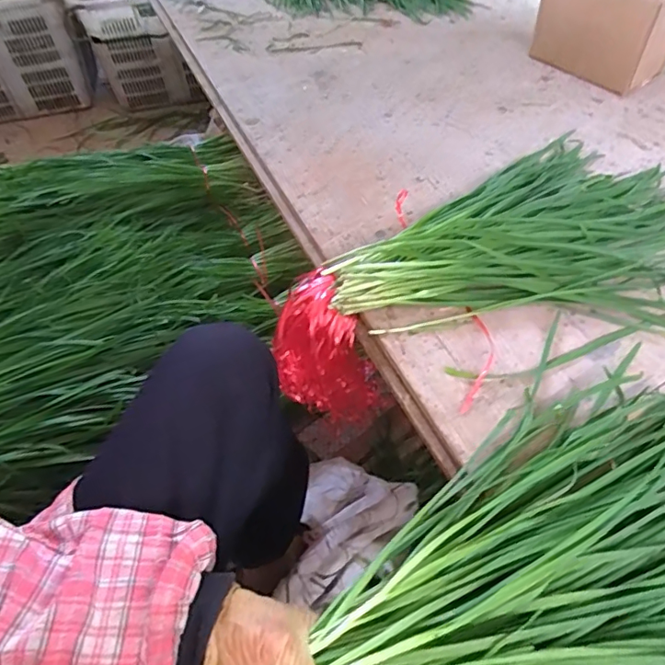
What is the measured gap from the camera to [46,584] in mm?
347

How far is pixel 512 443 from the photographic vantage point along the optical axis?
18.64 inches

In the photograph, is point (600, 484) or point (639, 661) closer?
point (639, 661)

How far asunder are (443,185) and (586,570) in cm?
53.0

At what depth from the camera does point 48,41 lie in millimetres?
1448

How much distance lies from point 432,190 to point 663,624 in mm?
556

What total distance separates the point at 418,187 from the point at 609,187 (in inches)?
10.58

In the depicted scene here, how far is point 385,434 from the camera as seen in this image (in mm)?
911

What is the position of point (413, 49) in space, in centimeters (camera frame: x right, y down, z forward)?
(17.4, -60.7, 104.3)

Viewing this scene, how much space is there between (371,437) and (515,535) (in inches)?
20.24

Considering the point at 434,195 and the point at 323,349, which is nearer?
the point at 323,349

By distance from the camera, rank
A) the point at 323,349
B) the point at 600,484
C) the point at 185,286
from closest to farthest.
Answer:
the point at 600,484, the point at 323,349, the point at 185,286

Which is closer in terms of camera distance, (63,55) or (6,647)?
(6,647)

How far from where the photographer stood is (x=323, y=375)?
65.1 cm

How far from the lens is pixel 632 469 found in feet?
1.47

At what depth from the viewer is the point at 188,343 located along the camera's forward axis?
1.611ft

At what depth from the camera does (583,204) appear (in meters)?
0.67

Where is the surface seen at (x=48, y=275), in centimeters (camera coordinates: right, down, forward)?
(-44.7, -9.3, 81.9)

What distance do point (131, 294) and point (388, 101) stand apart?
1.827ft

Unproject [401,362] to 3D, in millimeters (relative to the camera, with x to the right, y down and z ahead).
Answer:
(73, 30, 543)

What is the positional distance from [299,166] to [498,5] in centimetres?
87.6

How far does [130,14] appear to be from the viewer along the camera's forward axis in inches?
56.23

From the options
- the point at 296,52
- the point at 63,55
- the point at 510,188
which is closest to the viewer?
the point at 510,188
